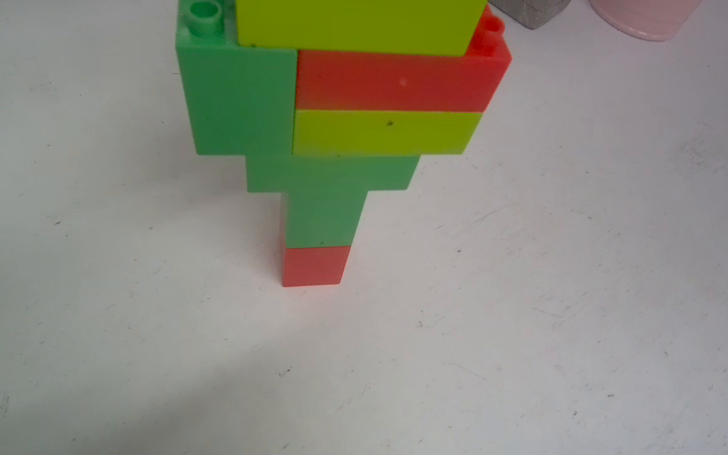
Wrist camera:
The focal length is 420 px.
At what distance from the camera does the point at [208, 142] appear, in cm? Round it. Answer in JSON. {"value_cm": 13}
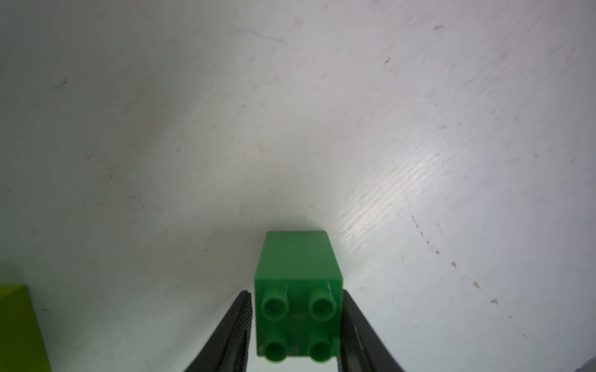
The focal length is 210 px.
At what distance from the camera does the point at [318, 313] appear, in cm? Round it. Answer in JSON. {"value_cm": 7}
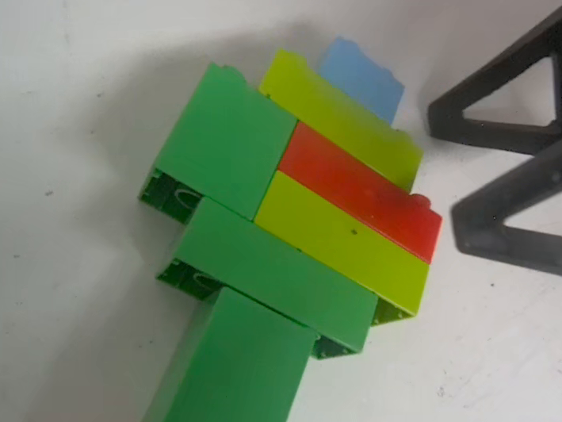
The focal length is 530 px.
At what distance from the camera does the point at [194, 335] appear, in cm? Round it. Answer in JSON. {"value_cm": 16}
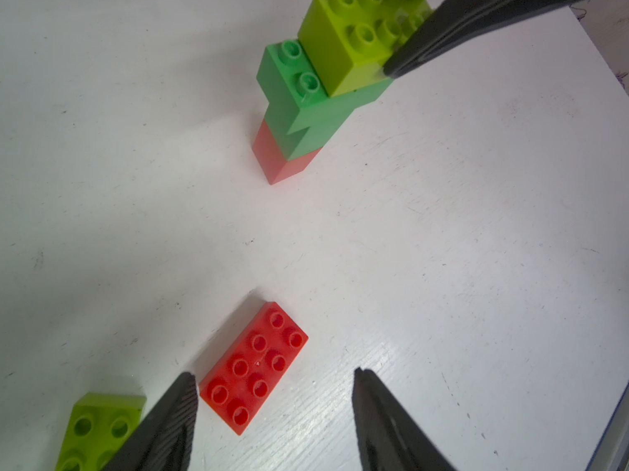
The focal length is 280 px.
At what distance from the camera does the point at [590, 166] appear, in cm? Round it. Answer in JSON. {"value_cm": 40}
